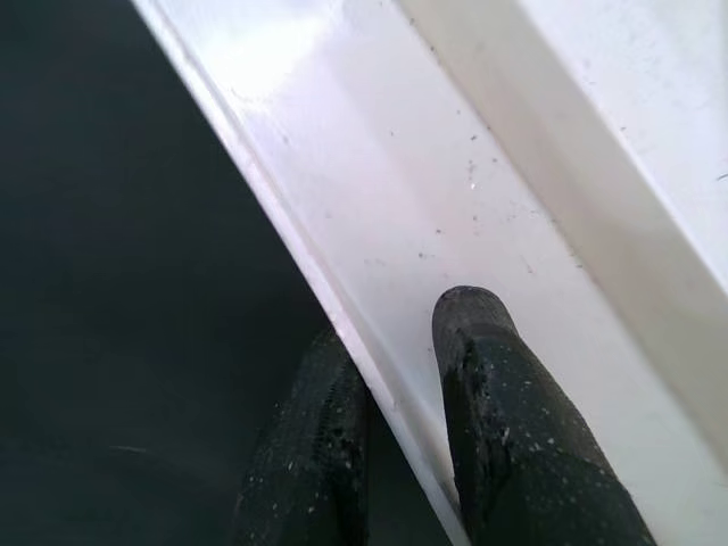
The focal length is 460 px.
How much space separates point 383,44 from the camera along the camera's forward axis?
13.8cm

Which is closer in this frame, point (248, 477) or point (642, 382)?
point (248, 477)

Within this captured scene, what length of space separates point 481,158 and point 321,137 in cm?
4.6

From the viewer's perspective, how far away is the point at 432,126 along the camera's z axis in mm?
132

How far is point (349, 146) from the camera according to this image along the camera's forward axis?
12.8cm

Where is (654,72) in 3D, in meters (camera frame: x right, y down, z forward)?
(0.081, -0.055, 0.129)

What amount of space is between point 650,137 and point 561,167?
0.99 inches

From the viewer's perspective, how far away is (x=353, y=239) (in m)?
0.124

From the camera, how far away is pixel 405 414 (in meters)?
0.083

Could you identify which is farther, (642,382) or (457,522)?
(642,382)

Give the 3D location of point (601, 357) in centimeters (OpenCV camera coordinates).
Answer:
(6.5, 2.5, 12.6)

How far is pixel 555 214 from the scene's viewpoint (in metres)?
0.128

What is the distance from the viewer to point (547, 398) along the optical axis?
0.063 metres

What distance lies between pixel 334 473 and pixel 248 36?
0.120 meters

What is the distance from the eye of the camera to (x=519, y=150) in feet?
0.426

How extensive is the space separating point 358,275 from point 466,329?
0.164 ft

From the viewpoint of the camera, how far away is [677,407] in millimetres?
127

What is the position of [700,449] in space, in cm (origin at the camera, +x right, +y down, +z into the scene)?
(9.0, 4.9, 12.4)

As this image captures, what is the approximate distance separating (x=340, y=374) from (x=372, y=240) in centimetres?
5.8

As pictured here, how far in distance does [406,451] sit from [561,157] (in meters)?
0.093

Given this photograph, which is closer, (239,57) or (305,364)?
(305,364)
